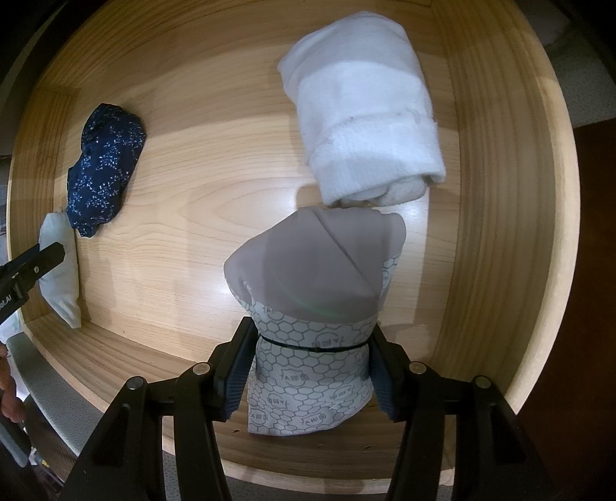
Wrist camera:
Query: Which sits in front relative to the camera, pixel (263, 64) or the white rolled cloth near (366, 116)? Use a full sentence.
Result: Pixel (263, 64) and the white rolled cloth near (366, 116) differ in depth, and the closer of them is the white rolled cloth near (366, 116).
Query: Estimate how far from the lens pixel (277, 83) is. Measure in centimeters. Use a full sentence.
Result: Pixel (277, 83) sits 13.2 centimeters from the camera.
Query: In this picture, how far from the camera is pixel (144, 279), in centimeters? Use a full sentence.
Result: Along the camera's viewing axis, pixel (144, 279) is 18.0 centimeters out.
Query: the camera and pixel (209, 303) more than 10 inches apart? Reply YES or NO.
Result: NO
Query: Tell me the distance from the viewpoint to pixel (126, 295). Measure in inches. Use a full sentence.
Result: Pixel (126, 295) lies at roughly 7.3 inches from the camera.
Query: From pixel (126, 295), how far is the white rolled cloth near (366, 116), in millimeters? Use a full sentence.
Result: The direct distance between pixel (126, 295) and the white rolled cloth near (366, 116) works out to 255 millimeters.
